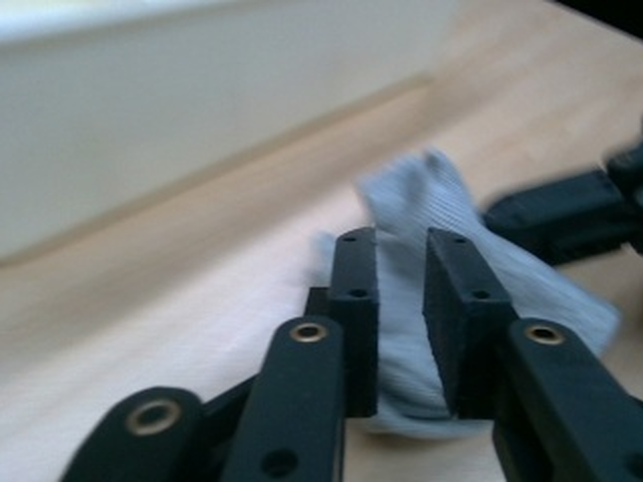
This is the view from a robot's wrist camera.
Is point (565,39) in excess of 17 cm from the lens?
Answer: yep
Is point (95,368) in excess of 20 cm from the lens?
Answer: nope
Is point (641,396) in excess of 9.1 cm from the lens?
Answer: yep
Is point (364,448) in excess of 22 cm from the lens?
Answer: nope
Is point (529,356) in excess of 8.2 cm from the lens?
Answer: nope
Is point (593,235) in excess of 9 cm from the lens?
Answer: yep
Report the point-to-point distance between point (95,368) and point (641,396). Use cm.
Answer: The straight-line distance between point (95,368) and point (641,396) is 17.8 cm.
